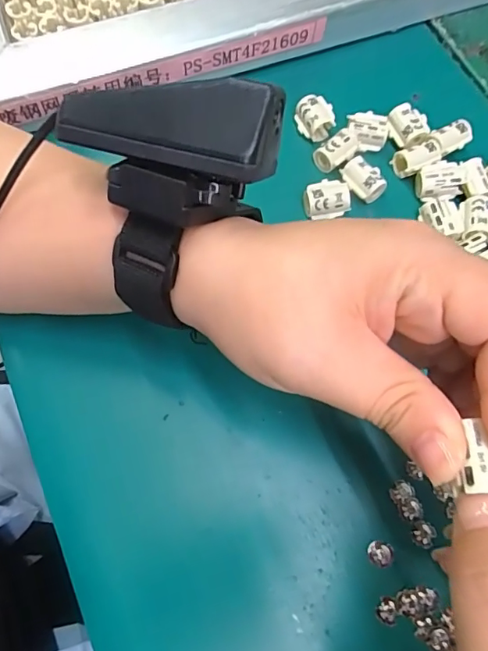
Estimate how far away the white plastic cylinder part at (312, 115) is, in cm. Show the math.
Edge pixels: (314, 94), (314, 143)
True size ≈ 2.8 cm
Apparent size = 143 - 94 = 49 px
Focal length ≈ 490 px
Depth = focal length × true size / apparent size = 490 × 2.8 / 49 = 28.0 cm
